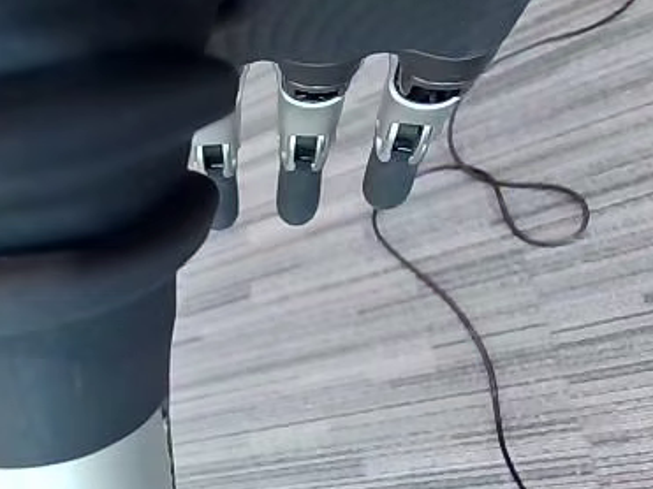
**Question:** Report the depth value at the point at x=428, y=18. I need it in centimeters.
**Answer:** Roughly 8.4 cm.

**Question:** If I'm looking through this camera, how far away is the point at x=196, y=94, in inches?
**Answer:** Its depth is about 2.0 in.

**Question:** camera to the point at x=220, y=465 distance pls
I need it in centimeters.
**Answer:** Approximately 65.4 cm.

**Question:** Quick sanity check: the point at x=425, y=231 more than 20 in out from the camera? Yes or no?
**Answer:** yes

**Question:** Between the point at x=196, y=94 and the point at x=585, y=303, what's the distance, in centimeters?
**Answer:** Around 64.8 cm.

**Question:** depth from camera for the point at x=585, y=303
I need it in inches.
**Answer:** It's 24.8 in away.

